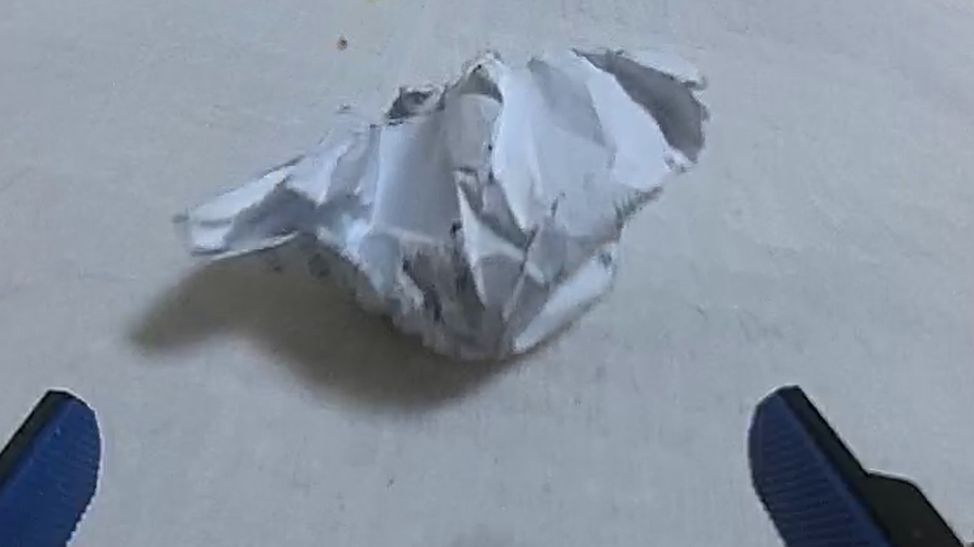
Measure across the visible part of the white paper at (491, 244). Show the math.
Physical span ≈ 6.0 cm
Endpoints: (404, 90), (545, 340)
Span in pixels = √((545 − 404)² + (340 − 90)²) = 287 px
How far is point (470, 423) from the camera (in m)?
0.176
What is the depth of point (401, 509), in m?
0.168
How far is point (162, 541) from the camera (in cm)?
16.4
